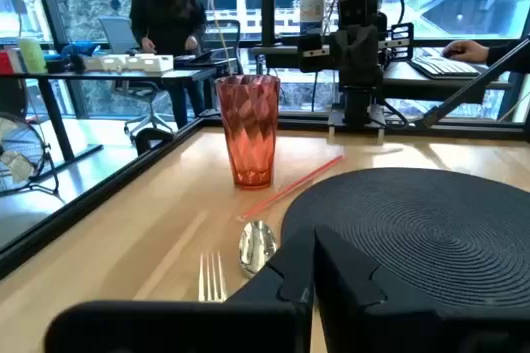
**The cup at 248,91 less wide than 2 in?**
no

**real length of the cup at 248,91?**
I'd guess 6.9 in.

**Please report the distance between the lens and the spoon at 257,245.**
It's 14.0 in away.

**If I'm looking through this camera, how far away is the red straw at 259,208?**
About 18.5 in from the camera.

